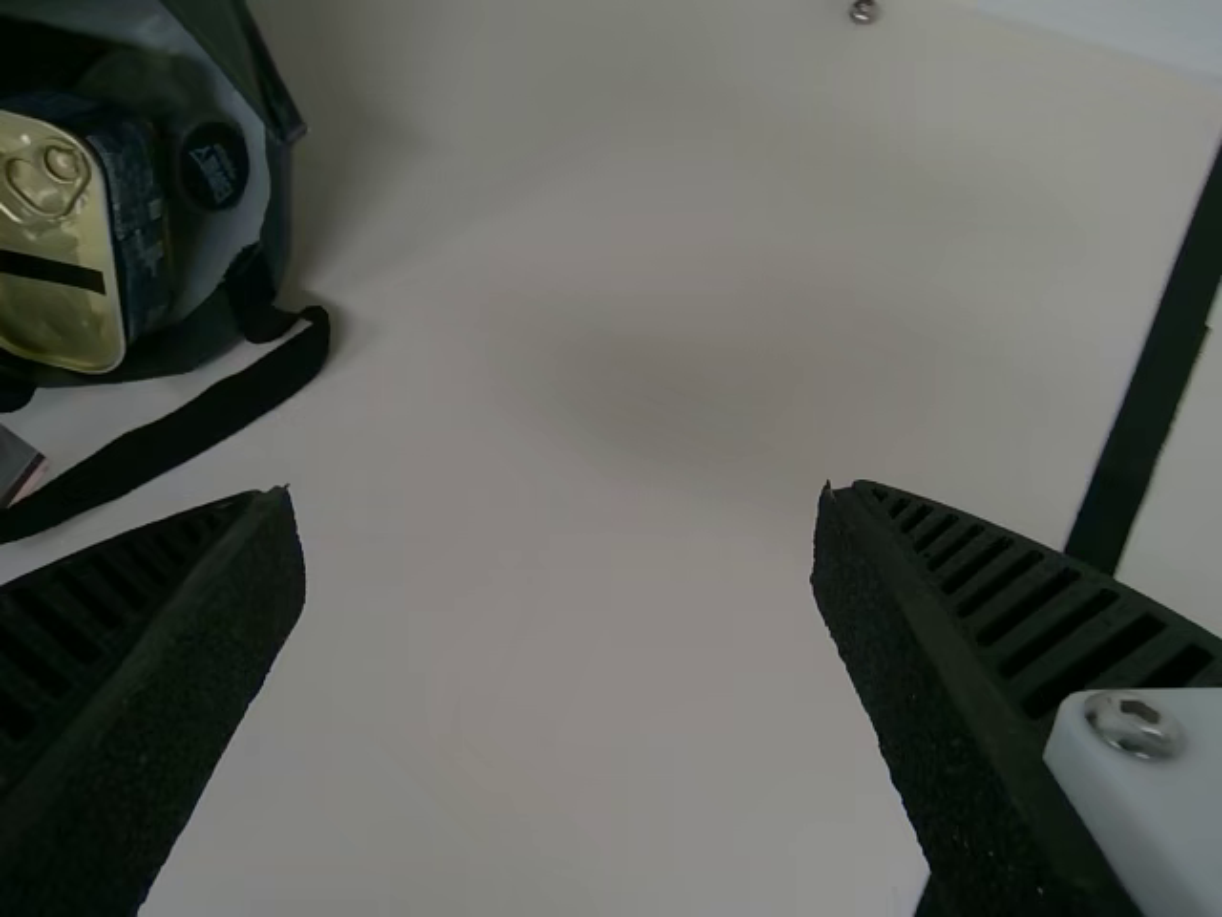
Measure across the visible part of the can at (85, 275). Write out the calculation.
Real size ≈ 10.5 cm
Edge pixels: (85, 100), (85, 371)
Size in pixels = 371 - 100 = 271 px
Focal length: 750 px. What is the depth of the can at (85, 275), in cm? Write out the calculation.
Depth = focal length * real size / size in pixels = 750 * 10.5 / 271 = 29.1 cm
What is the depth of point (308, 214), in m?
0.349
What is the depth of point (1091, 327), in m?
0.290
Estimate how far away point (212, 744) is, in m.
0.087
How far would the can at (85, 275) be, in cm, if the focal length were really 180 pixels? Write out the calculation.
Depth = focal length * real size / size in pixels = 180 * 10.5 / 271 = 7.0 cm
